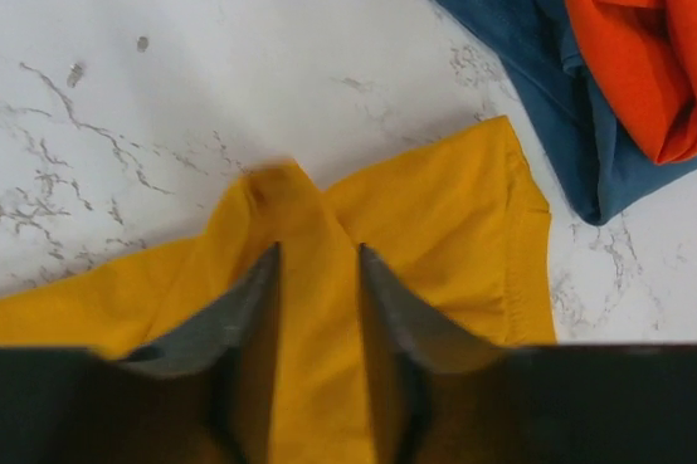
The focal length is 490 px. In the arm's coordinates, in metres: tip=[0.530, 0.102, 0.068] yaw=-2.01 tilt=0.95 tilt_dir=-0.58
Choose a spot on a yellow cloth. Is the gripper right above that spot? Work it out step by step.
Yellow cloth: at (456, 213)
Spot straight below the gripper: (304, 253)
Gap right in the picture ≈ 0.059 m
Gap up in the picture ≈ 0.014 m
Picture right, in the arm's axes = (cos(yaw), sin(yaw)) = (cos(-2.01), sin(-2.01)) = (-0.425, -0.905)
Picture up, in the arm's axes = (-sin(yaw), cos(yaw)) = (0.905, -0.425)
Move = gap right × picture right + gap up × picture up = 0.059 × (-0.425, -0.905) + 0.014 × (0.905, -0.425) = (-0.012, -0.059) m
Target = tip + move = (0.530, 0.102) + (-0.012, -0.059) = (0.518, 0.043) m
Length of the move = √((-0.012)² + (-0.059)²) = 0.060 m
Lined up (within 0.02 m)? 0.060 ≥ 0.02, so no
